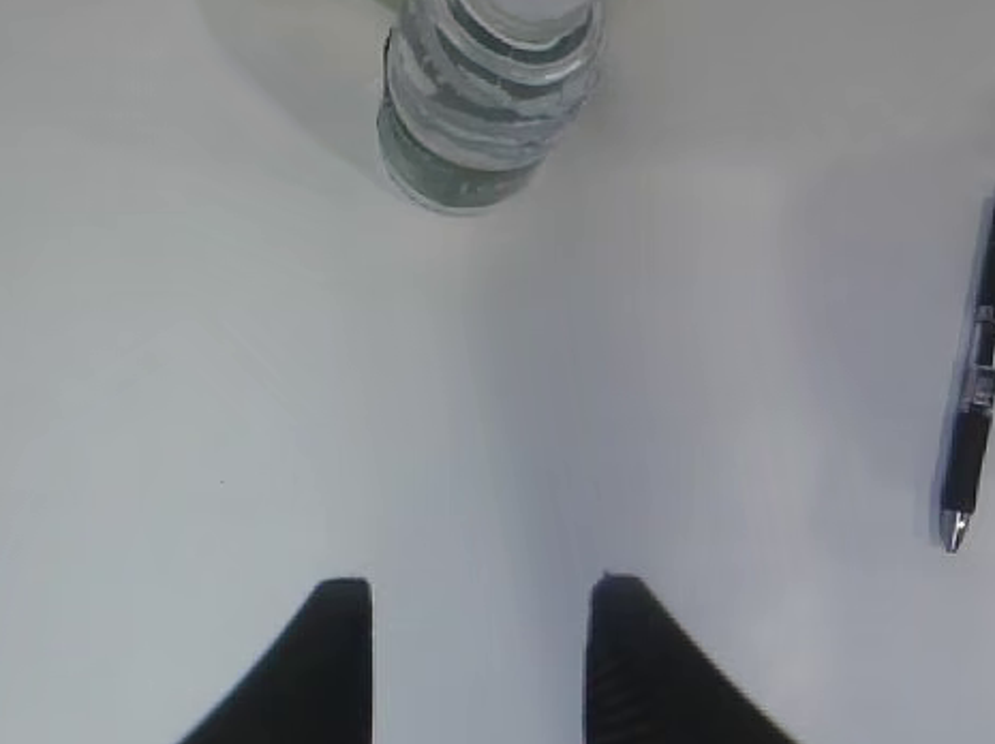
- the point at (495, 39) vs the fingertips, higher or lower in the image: higher
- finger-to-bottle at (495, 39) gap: 0.178 meters
